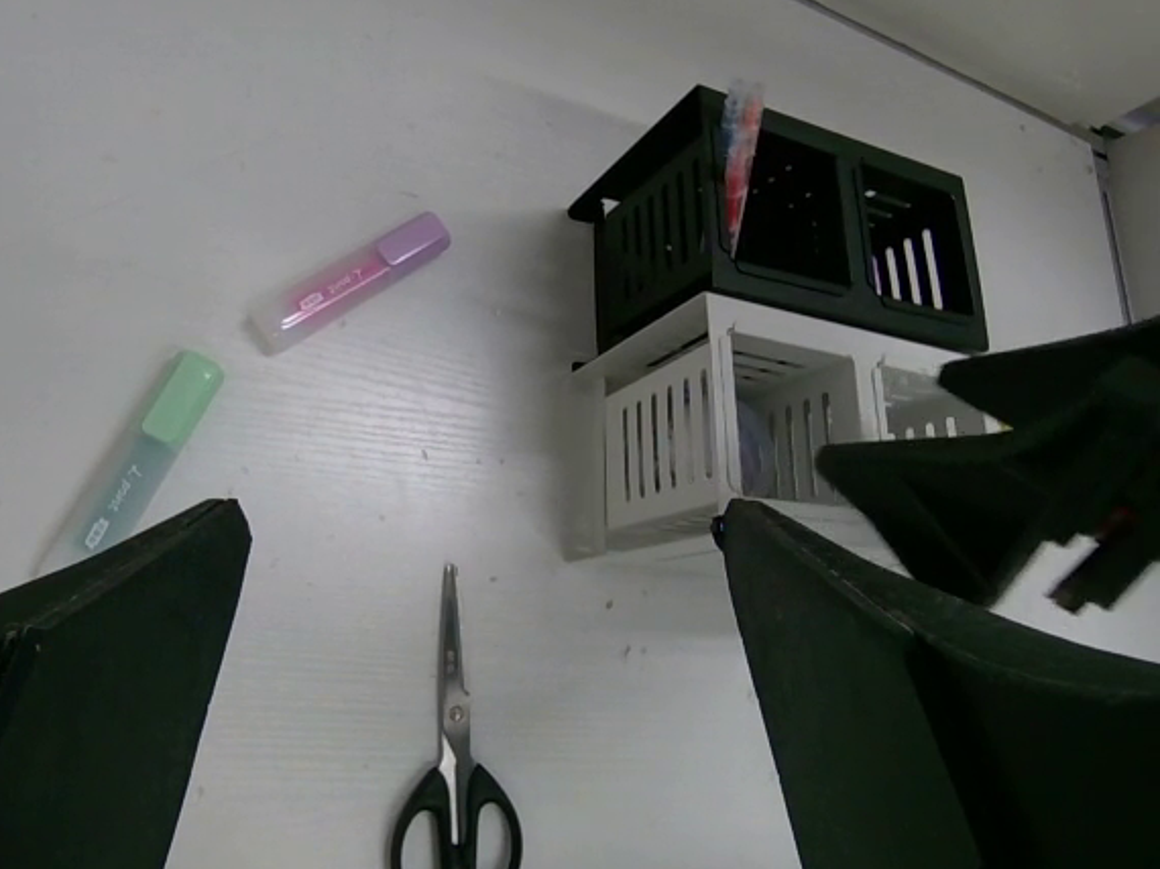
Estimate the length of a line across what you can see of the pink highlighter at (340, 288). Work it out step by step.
Actual size ≈ 11.4 cm
Edge pixels: (260, 333), (447, 230)
Apparent size = √((447 - 260)² + (333 - 230)²) = 213 px
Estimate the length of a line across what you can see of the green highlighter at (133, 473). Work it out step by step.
Actual size ≈ 2.4 cm
Edge pixels: (108, 458), (157, 487)
Apparent size = √((157 - 108)² + (487 - 458)²) = 57 px
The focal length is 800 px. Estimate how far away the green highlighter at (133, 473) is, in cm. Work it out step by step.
Depth = focal length × actual size / apparent size = 800 × 2.4 / 57 = 33.7 cm
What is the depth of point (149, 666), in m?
0.111
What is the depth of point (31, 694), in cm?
8.5
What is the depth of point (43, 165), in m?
0.363
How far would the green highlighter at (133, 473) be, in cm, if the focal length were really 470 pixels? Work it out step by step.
Depth = focal length × actual size / apparent size = 470 × 2.4 / 57 = 19.8 cm
